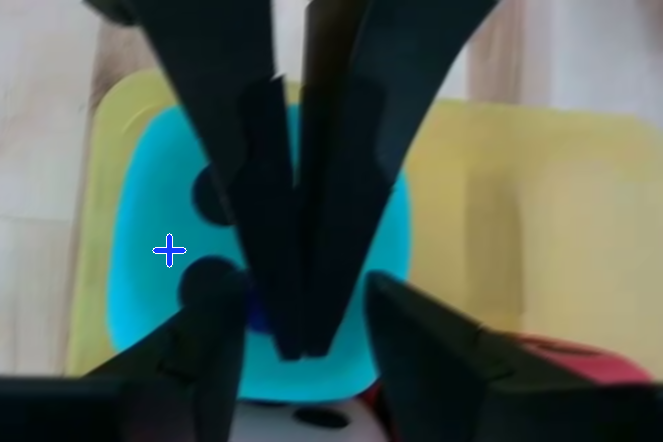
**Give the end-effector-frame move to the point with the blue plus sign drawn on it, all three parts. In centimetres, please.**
4 left / 1 up / 1 forward

